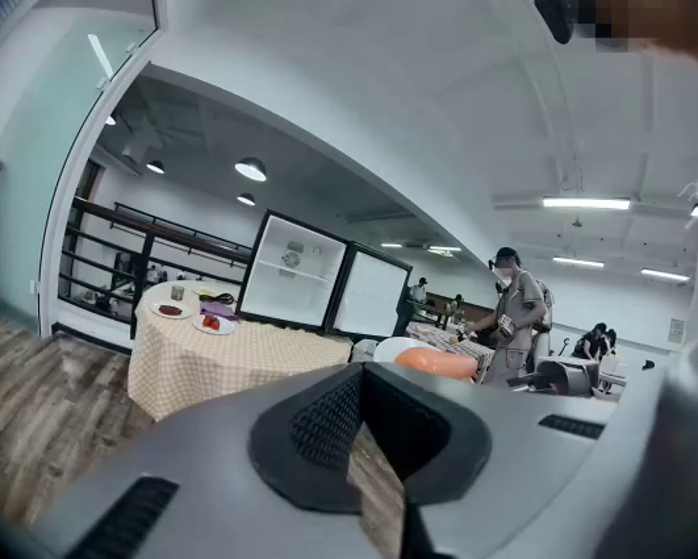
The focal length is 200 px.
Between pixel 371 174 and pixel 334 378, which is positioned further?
pixel 371 174

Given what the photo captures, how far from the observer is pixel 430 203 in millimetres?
2179

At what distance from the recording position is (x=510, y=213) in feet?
9.97

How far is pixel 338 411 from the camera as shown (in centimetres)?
8.3

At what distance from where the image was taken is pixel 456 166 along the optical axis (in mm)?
2380

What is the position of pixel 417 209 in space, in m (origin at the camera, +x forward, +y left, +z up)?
(2.138, -0.791, 0.812)

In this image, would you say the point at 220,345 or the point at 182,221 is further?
the point at 182,221

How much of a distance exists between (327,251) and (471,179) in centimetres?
298.3

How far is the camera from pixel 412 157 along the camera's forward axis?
1931 mm

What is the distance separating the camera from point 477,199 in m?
2.83

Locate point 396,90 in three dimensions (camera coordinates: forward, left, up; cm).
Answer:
(162.0, -49.0, 210.2)

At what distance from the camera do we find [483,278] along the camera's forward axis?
15.015 feet

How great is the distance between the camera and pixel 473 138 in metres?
1.96

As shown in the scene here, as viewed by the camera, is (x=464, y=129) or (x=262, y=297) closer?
(x=262, y=297)

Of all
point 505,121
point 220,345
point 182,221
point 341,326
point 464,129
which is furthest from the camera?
point 182,221

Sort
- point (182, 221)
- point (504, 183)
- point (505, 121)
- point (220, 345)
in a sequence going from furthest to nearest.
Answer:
point (182, 221) > point (504, 183) > point (505, 121) > point (220, 345)

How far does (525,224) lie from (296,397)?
4.87 meters

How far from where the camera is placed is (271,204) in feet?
14.74

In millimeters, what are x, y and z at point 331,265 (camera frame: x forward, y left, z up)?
(948, 82, 69)

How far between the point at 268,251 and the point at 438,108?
2.55m

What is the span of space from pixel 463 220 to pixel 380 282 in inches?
99.00

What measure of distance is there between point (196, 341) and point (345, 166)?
1780 mm

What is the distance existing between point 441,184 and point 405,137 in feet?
2.62
